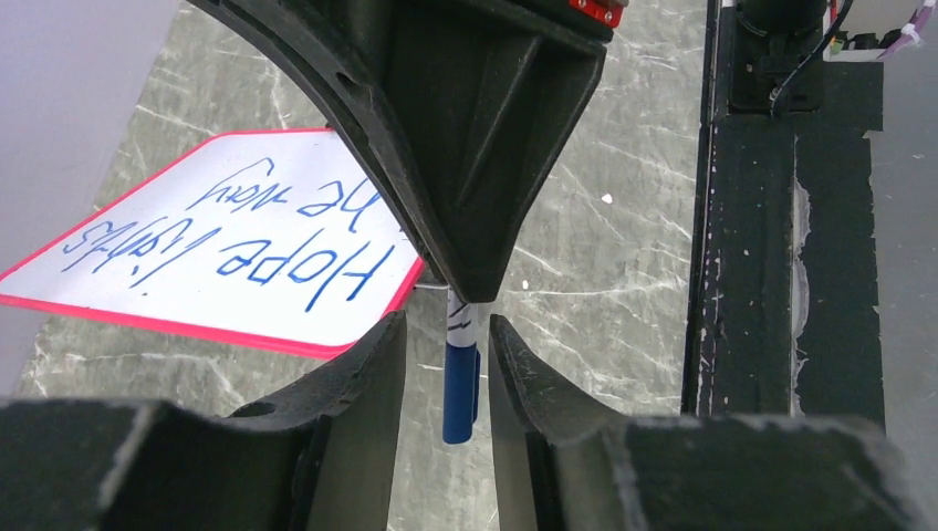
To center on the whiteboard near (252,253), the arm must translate left.
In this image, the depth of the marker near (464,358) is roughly 0.16 meters.
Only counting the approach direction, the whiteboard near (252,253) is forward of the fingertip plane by 0.14 meters.
